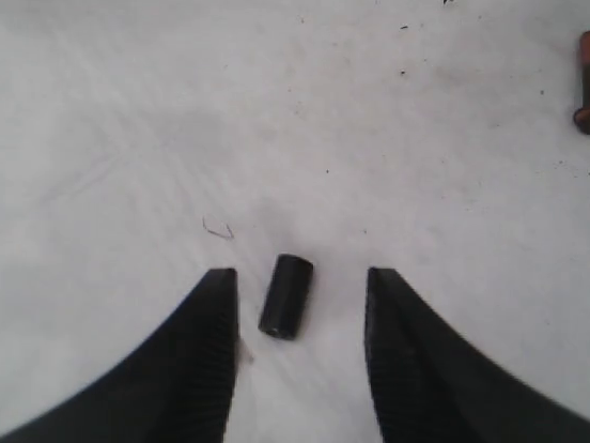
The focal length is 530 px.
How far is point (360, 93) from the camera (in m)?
0.297
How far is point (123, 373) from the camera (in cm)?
7.5
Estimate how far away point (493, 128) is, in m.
0.298
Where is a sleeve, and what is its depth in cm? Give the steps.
Location: (286, 296)
Endpoints: (276, 338), (298, 256)
Span in the image = √((298 - 276)² + (338 - 256)²) = 85 px
True span ≈ 3.7 cm
Distance from the camera = focal length · true span / span in the image = 530 · 3.7 / 85 = 23.1 cm
